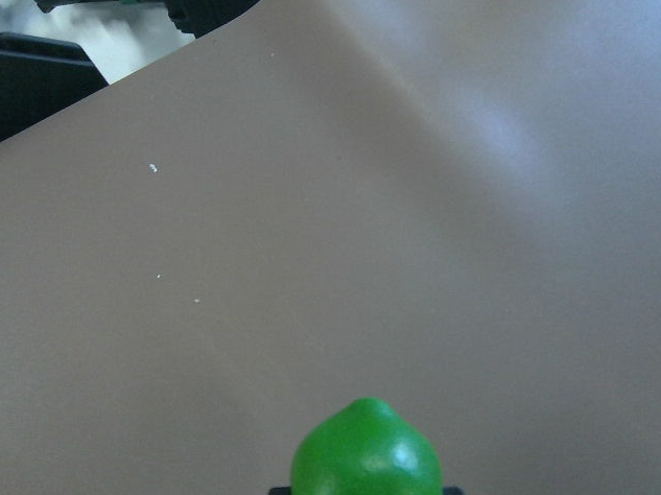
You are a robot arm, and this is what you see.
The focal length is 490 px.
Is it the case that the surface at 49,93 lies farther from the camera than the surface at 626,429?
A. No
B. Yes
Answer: B
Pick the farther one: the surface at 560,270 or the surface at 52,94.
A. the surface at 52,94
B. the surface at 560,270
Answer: A
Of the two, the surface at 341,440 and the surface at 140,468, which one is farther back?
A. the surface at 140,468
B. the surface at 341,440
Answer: A
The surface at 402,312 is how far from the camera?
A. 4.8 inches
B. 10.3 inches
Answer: B
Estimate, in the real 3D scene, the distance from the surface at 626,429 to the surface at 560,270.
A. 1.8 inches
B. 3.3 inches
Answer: B
